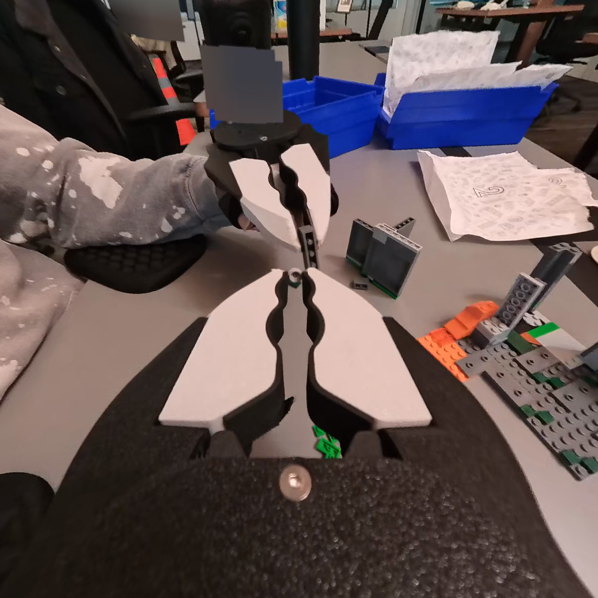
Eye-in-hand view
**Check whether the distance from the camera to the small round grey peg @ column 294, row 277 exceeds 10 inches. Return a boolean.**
false

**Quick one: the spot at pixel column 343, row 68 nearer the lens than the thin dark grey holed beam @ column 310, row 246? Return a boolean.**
false

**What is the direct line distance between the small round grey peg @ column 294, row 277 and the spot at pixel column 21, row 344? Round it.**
Around 11 inches, point to point.

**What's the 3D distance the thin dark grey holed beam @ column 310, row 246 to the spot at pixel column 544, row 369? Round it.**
They're about 9 inches apart.

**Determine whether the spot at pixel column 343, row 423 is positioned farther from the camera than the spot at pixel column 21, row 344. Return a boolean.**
false

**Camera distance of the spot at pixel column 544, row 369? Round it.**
I'd estimate 9 inches.

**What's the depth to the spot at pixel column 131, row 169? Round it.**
Maybe 13 inches.

